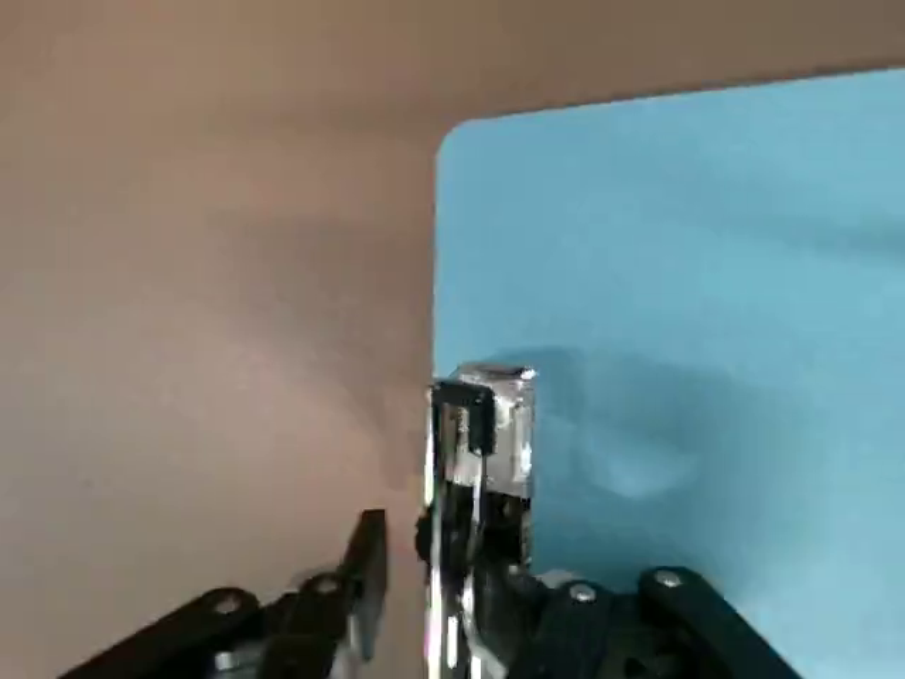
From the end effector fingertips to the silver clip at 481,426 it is 2.2 inches.
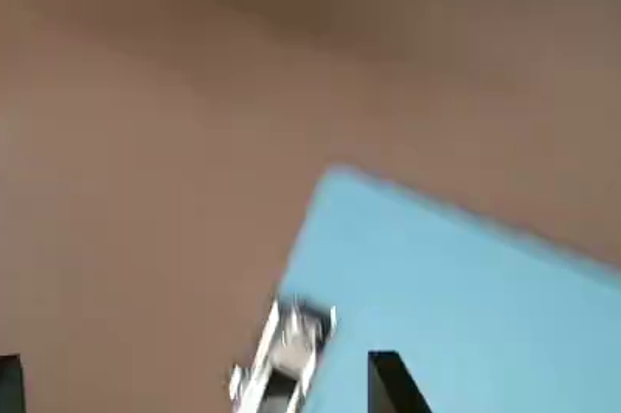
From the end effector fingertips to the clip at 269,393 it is 5.5 inches.
